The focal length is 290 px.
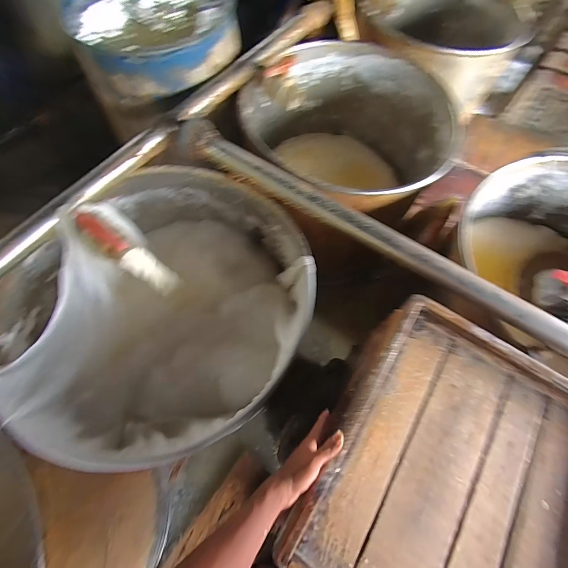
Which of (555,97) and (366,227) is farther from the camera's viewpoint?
(555,97)

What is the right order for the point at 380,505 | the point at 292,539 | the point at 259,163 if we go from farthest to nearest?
the point at 259,163
the point at 380,505
the point at 292,539

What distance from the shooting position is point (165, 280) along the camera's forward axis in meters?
0.86

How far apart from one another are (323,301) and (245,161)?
771mm

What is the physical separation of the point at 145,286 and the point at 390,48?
1406mm

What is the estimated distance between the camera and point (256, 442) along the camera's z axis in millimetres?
1234

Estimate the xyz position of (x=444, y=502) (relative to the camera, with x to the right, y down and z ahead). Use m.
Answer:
(0.271, 0.369, 0.497)

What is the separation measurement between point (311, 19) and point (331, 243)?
0.94 metres

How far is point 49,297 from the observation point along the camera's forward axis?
0.91 m

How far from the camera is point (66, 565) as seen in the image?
58.2 cm

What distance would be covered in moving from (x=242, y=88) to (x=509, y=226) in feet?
3.73

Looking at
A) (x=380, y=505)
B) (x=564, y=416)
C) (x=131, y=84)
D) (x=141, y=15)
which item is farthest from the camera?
(x=141, y=15)

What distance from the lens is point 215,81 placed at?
3.231ft

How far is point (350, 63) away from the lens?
131.9 centimetres

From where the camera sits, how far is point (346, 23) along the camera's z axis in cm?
127.6

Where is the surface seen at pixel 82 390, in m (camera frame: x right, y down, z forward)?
(-0.508, 0.267, 0.742)

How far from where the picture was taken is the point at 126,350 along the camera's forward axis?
32.98 inches

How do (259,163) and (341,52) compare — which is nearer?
(259,163)

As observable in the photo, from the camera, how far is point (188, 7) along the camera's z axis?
105.0 centimetres

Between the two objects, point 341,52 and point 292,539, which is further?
point 341,52

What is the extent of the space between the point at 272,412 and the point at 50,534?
0.79 metres

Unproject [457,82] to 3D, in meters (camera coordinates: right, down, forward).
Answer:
(0.825, -0.956, 1.397)

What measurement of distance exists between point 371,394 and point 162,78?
42.17 inches
